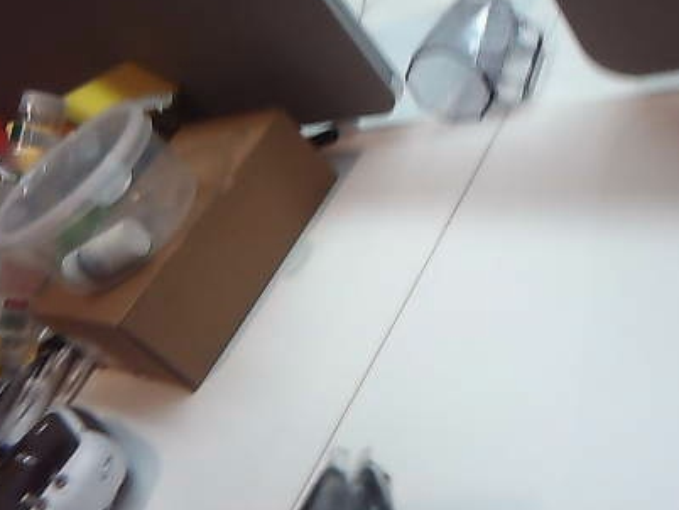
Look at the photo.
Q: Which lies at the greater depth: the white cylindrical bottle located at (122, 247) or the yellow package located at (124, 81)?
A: yellow package
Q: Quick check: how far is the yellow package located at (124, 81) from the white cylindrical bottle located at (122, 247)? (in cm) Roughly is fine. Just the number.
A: 29
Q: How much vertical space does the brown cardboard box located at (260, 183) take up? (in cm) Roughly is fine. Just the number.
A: 9
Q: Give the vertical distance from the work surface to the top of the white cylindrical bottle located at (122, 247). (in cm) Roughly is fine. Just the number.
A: 13
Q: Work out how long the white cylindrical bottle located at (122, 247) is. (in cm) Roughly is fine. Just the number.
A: 8
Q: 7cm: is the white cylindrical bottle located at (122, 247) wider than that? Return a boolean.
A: false
